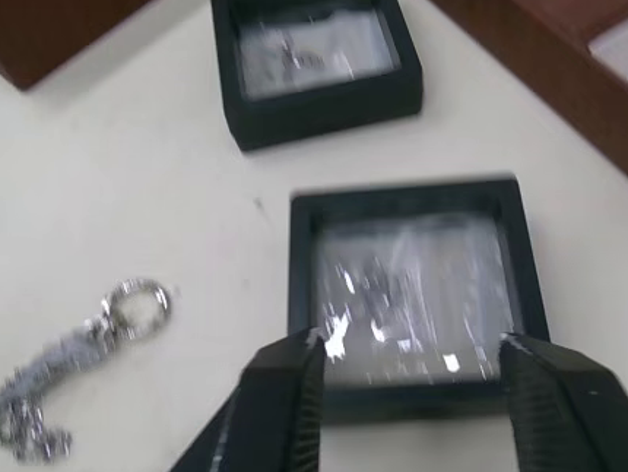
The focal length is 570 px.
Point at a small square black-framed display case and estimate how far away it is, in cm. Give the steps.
Pixel: (380, 94)
Endpoints: (221, 74), (409, 34)
Size in the image = √((409 − 221)² + (74 − 34)²) = 192 px
True size ≈ 6.5 cm
Distance = focal length × true size / size in the image = 570 × 6.5 / 192 = 19.3 cm
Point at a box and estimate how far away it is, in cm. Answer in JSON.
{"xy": [414, 276], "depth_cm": 16.7}
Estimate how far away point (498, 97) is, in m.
0.199
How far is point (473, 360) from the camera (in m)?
0.152
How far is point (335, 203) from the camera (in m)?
0.165
